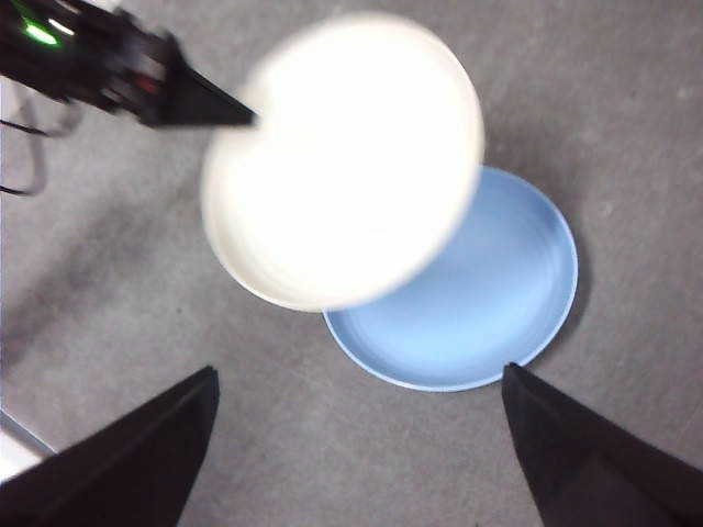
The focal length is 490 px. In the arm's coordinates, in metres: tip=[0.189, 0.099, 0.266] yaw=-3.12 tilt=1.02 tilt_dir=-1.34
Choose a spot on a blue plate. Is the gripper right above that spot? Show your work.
Blue plate: pixel (483, 302)
Where the gripper would land: (481, 523)
Error right in the picture ~ 0.023 m
Error up in the picture ~ 0.152 m
Picture right, in the arm's axes = (cos(yaw), sin(yaw)) = (cos(-3.12), sin(-3.12)) = (-1.000, -0.022)
Picture up, in the arm's axes = (-sin(yaw), cos(yaw)) = (0.022, -1.000)
Move = error right * picture right + error up * picture up = 0.023 * (-1.000, -0.022) + 0.152 * (0.022, -1.000) = (-0.020, -0.153) m
New position = tip + move = (0.189, 0.099) + (-0.020, -0.153) = (0.169, -0.054) m
Distance to move = sqrt((-0.020)**2 + (-0.153)**2) = 0.154 m
Lined up (within 0.02 m)? 0.154 >= 0.02, so no
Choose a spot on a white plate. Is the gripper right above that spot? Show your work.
White plate: pixel (342, 159)
Where the gripper would land: (481, 523)
Error right in the picture ~ -0.051 m
Error up in the picture ~ 0.206 m
Picture right, in the arm's axes = (cos(yaw), sin(yaw)) = (cos(-3.12), sin(-3.12)) = (-1.000, -0.022)
Picture up, in the arm's axes = (-sin(yaw), cos(yaw)) = (0.022, -1.000)
Move = error right * picture right + error up * picture up = -0.051 * (-1.000, -0.022) + 0.206 * (0.022, -1.000) = (0.056, -0.205) m
New position = tip + move = (0.189, 0.099) + (0.056, -0.205) = (0.245, -0.106) m
Distance to move = sqrt(0.056**2 + (-0.205)**2) = 0.213 m
Lined up (within 0.02 m)? 0.213 >= 0.02, so no
